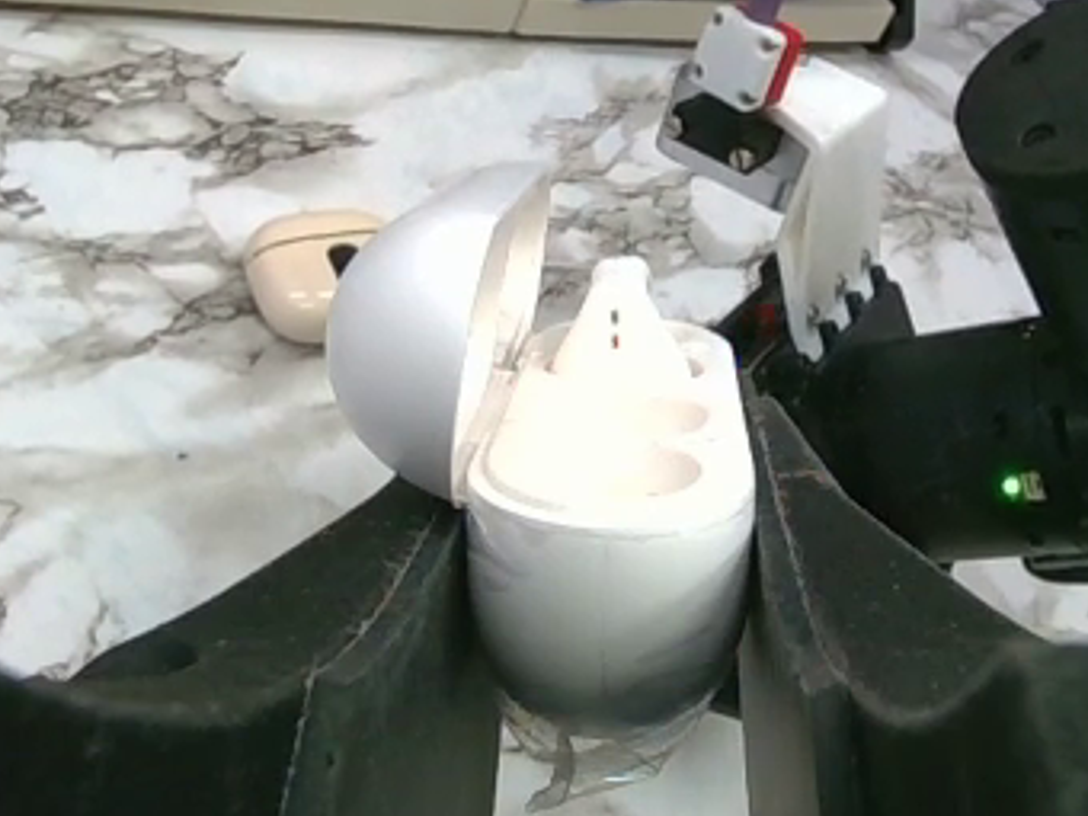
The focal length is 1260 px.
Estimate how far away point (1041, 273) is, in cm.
23.7
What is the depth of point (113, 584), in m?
0.325
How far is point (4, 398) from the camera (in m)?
0.342
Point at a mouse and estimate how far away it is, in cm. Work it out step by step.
Pixel: (299, 254)
Opposite edges: (270, 323), (325, 212)
Apparent span = √((325 - 270)² + (323 - 212)²) = 124 px
Real span ≈ 4.1 cm
Distance = focal length · real span / apparent span = 1260 · 4.1 / 124 = 41.7 cm
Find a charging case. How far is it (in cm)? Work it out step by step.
Pixel: (596, 468)
Opposite edges: (430, 199), (715, 685)
Apparent span = √((715 - 430)² + (685 - 199)²) = 563 px
Real span ≈ 4.8 cm
Distance = focal length · real span / apparent span = 1260 · 4.8 / 563 = 10.7 cm
